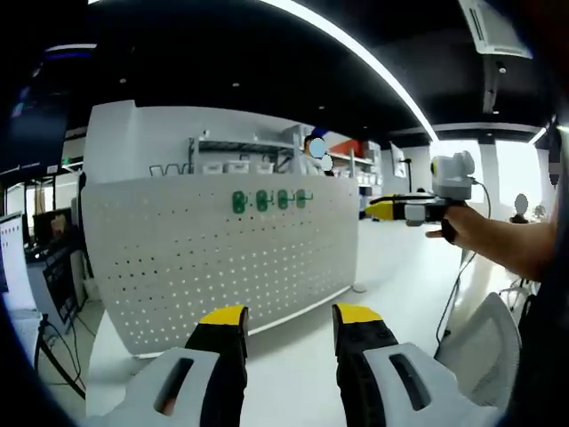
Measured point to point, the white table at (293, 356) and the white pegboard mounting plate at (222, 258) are 25.5 cm apart.
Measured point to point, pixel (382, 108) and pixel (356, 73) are 126.6 cm apart.
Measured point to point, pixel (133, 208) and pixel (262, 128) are 318.6 cm apart.
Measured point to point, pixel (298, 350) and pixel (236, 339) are 35.8 cm apart.
